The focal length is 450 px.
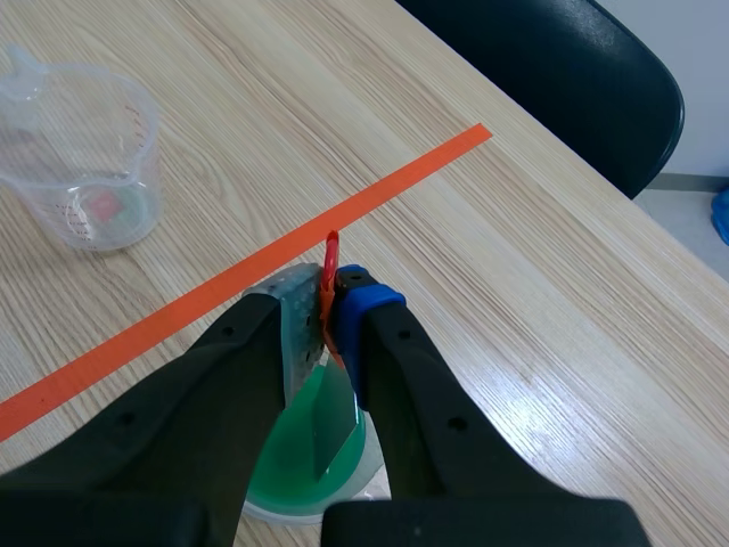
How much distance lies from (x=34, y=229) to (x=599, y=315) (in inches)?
16.76

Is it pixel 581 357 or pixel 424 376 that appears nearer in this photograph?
pixel 424 376

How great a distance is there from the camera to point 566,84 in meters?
0.469

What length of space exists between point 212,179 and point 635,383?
0.364 meters

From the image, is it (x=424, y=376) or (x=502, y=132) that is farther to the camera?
(x=502, y=132)

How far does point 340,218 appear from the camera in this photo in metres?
0.355

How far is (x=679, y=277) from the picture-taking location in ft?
1.324

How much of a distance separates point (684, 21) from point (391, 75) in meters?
0.926

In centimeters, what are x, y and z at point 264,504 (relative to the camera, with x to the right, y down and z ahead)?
(-5.6, 12.3, 23.4)

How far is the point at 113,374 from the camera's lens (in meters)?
0.266

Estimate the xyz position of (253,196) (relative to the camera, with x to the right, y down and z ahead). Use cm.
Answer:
(-9.2, -5.8, 34.8)

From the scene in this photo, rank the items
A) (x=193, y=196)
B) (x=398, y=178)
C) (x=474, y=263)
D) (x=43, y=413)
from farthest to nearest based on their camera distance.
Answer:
1. (x=398, y=178)
2. (x=474, y=263)
3. (x=193, y=196)
4. (x=43, y=413)

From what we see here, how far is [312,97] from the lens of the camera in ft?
1.357

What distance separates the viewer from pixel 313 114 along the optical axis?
403mm

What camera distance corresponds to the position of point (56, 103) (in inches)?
10.69

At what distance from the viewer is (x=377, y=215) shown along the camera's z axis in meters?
0.364

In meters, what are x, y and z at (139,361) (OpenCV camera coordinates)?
(-0.142, 0.056, 0.272)

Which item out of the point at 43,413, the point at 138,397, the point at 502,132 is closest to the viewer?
the point at 138,397

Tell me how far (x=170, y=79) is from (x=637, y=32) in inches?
41.21

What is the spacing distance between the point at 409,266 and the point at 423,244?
0.081ft

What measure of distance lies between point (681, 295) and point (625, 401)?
131 mm

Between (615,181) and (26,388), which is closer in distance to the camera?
(26,388)

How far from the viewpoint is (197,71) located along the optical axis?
0.398 m
